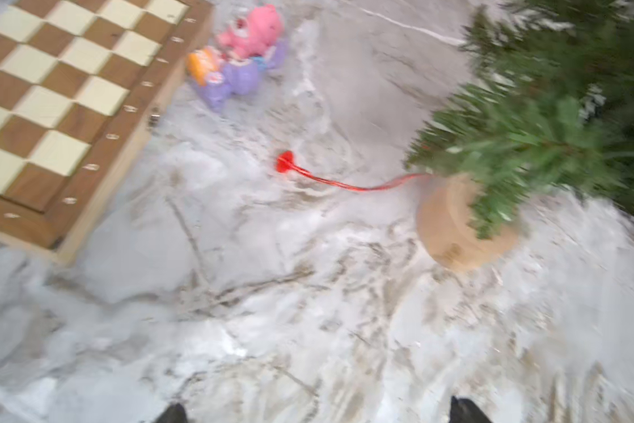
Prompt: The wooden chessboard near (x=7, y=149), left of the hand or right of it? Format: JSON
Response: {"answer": "left"}

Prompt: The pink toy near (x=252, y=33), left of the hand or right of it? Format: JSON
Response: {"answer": "left"}

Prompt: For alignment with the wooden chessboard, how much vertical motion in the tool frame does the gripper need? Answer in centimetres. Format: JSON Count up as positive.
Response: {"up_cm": 0.8}

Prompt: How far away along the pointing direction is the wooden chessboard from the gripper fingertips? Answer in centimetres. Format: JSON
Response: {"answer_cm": 16.8}

